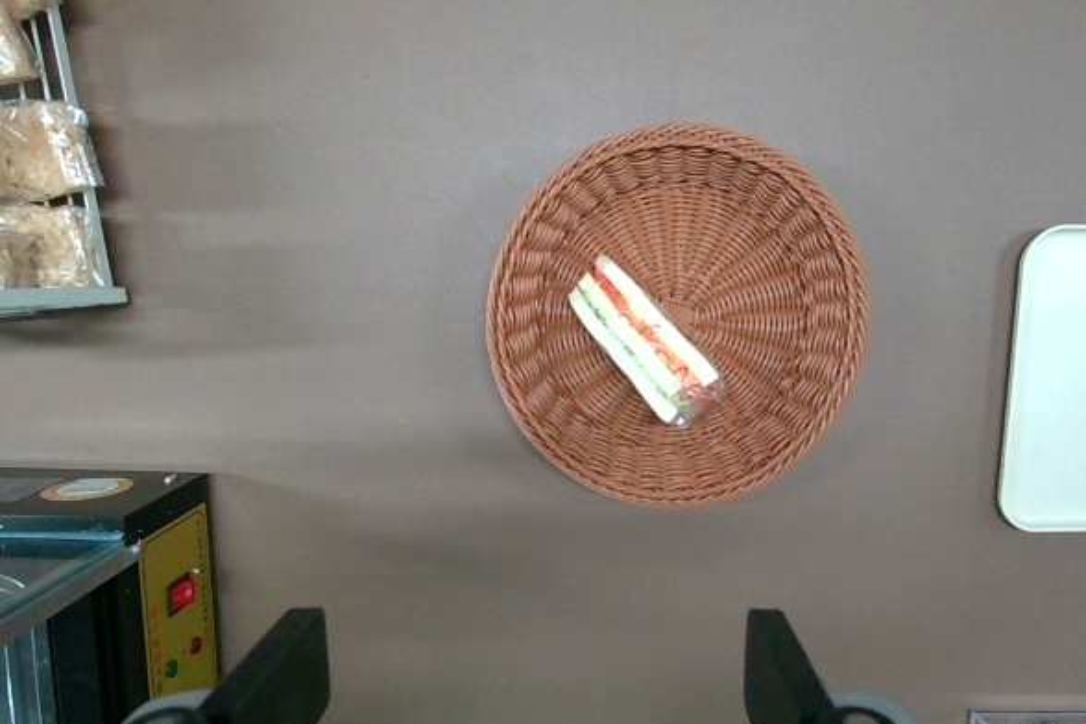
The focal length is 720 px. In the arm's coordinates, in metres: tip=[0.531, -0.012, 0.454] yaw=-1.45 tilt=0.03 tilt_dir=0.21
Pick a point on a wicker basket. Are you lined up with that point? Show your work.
Wicker basket: at (813, 410)
Where the gripper would land: (580, 383)
Gap right in the image ≈ 0.187 m
Gap up in the image ≈ -0.020 m
Image right, in the arm's axes = (cos(yaw), sin(yaw)) = (cos(-1.45), sin(-1.45)) = (0.121, -0.993)
Image up, in the arm's axes = (-sin(yaw), cos(yaw)) = (0.993, 0.121)
Move = gap right × image right + gap up × image up = 0.187 × (0.121, -0.993) + (-0.020) × (0.993, 0.121) = (0.003, -0.188) m
Goal = tip + move = (0.531, -0.012) + (0.003, -0.188) = (0.534, -0.200) m
Length of the move = √(0.003² + (-0.188)²) = 0.188 m
Lined up (within 0.02 m)? 0.188 ≥ 0.02, so no
